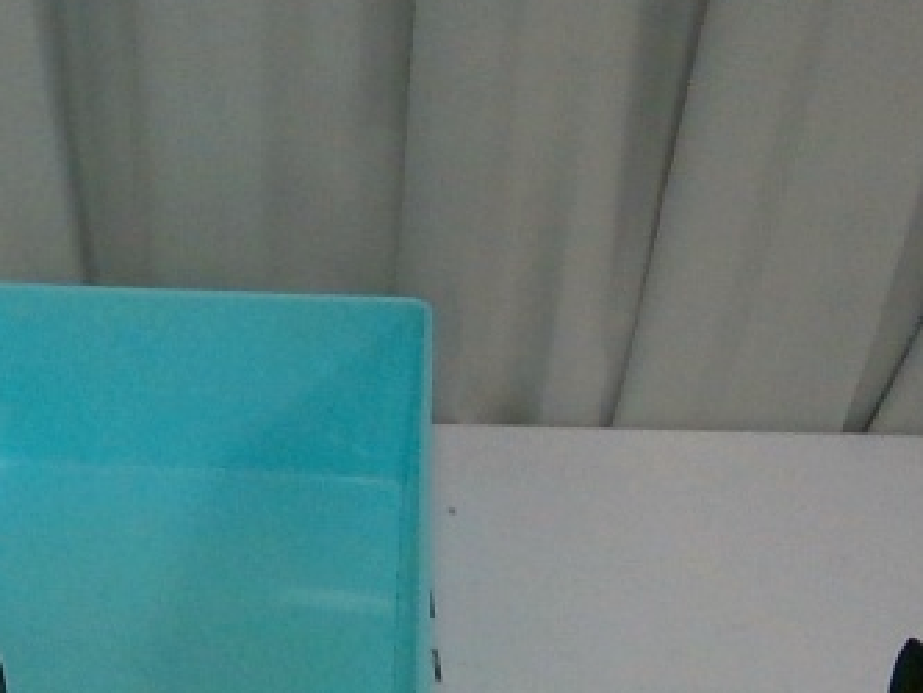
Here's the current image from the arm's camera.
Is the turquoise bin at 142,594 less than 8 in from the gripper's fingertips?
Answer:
No.
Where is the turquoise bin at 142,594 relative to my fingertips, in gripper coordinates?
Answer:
3.6 in to the left, then 9.7 in down, then 12.2 in forward.
